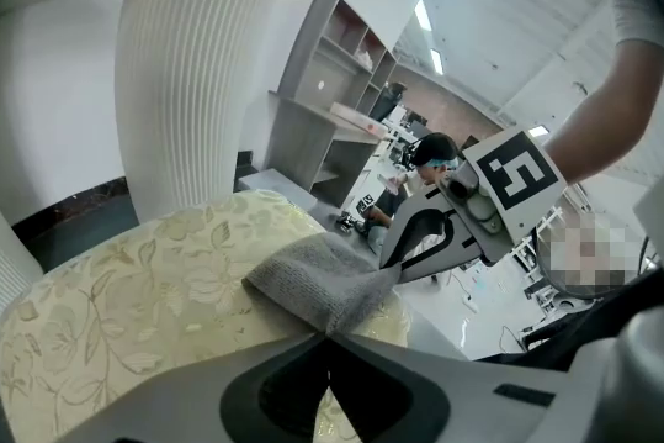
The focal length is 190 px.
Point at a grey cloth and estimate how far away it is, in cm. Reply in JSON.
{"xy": [317, 277], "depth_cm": 13.9}
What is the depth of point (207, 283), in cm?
11.6
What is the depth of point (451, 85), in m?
3.722
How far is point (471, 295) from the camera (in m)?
1.676
